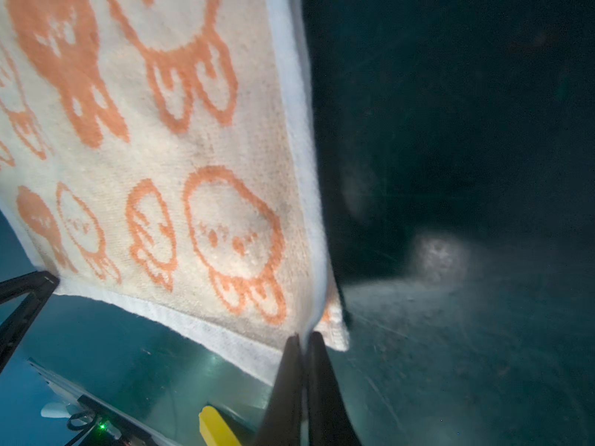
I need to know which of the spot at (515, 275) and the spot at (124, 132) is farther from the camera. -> the spot at (124, 132)
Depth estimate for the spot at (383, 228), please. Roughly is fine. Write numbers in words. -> three inches
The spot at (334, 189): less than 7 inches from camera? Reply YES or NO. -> YES
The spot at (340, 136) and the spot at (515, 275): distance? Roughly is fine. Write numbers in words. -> three inches
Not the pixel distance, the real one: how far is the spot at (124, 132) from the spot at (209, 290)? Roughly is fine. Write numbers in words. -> three inches
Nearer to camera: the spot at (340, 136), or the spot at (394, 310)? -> the spot at (340, 136)
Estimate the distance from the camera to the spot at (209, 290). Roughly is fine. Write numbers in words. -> five inches
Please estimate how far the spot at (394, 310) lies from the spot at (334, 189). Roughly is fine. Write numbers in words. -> two inches
